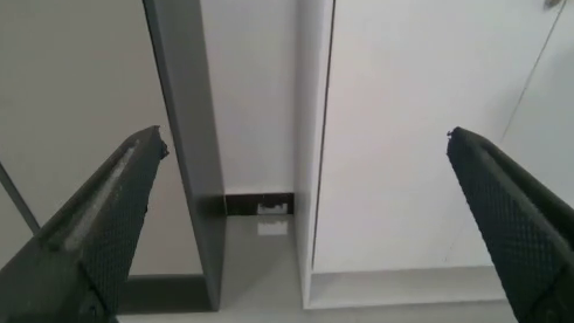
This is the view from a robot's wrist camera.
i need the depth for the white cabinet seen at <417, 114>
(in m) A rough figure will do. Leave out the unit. 0.53
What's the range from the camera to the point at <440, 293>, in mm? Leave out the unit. 765
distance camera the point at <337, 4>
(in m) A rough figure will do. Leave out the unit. 0.42
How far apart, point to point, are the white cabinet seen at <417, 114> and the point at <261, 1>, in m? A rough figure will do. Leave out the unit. 0.37
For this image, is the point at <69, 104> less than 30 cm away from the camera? Nope
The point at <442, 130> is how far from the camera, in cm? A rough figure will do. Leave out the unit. 55
